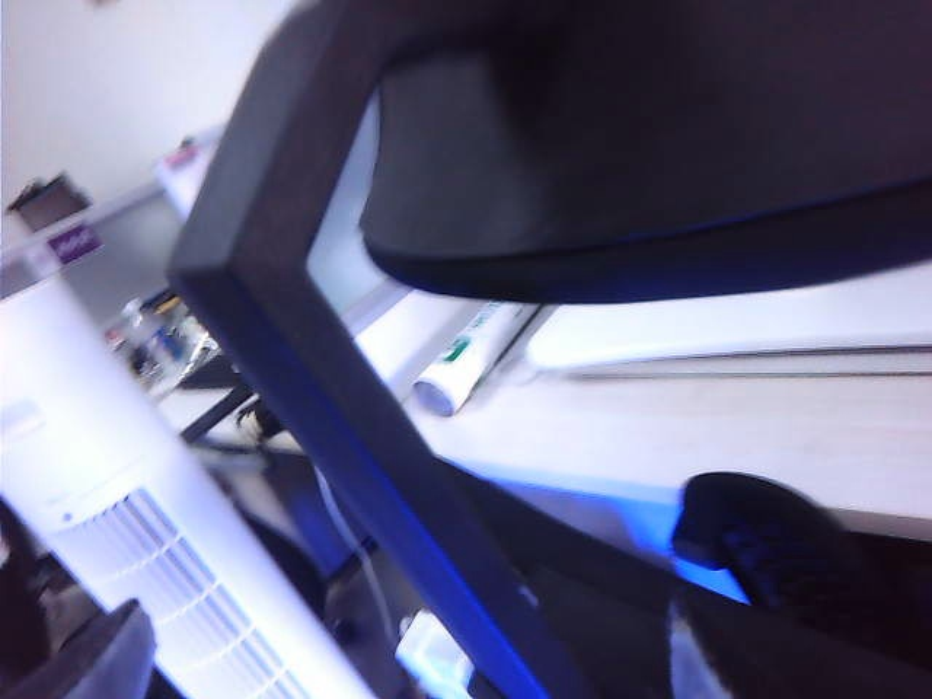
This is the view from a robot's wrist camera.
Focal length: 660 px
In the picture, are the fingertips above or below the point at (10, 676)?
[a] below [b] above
[b]
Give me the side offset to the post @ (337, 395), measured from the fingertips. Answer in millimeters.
18 mm left
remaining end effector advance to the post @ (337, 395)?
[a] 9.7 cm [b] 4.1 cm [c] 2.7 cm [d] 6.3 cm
[b]
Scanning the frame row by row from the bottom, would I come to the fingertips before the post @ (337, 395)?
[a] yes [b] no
[a]
